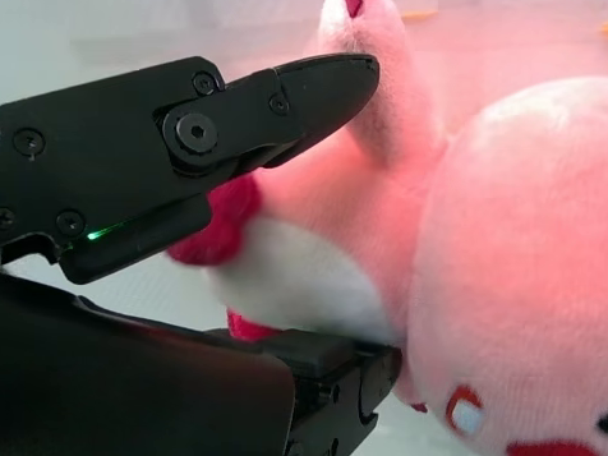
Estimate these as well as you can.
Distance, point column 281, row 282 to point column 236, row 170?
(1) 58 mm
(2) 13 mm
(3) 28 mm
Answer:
1
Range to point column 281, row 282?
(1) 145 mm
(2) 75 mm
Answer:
1
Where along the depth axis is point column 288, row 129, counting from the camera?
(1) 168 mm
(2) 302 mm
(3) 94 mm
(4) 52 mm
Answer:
3
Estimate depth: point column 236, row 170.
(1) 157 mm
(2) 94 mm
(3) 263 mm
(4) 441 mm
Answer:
2
